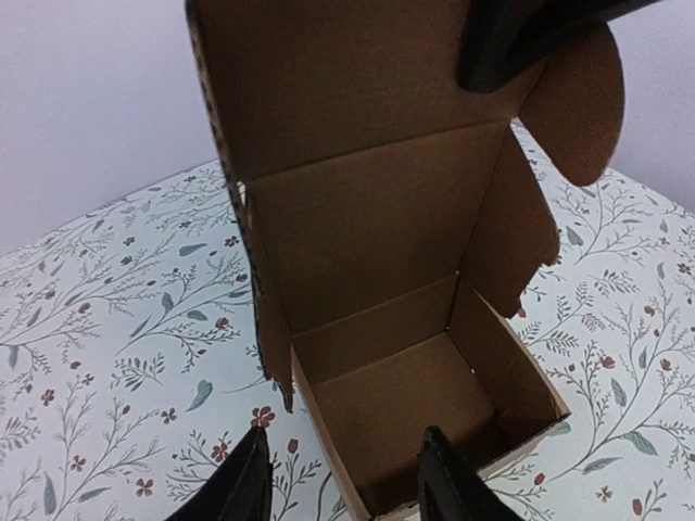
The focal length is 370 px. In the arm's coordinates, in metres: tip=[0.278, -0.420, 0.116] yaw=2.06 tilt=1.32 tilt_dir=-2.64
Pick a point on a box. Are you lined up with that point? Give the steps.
Box: pixel (396, 225)
Where the gripper would land if lowered straight down: (359, 517)
Offset right in the image ≈ 0.021 m
Offset up in the image ≈ 0.078 m
Image right, in the arm's axes = (cos(yaw), sin(yaw)) = (cos(2.06), sin(2.06)) = (-0.470, 0.883)
Image up, in the arm's axes = (-sin(yaw), cos(yaw)) = (-0.883, -0.470)
Move = offset right · image right + offset up · image up = 0.021 · (-0.470, 0.883) + 0.078 · (-0.883, -0.470) = (-0.079, -0.018) m
New position = tip + move = (0.278, -0.420) + (-0.079, -0.018) = (0.199, -0.438) m
Length of the move = √((-0.079)² + (-0.018)²) = 0.081 m
Lined up (within 0.02 m)? 0.081 ≥ 0.02, so no
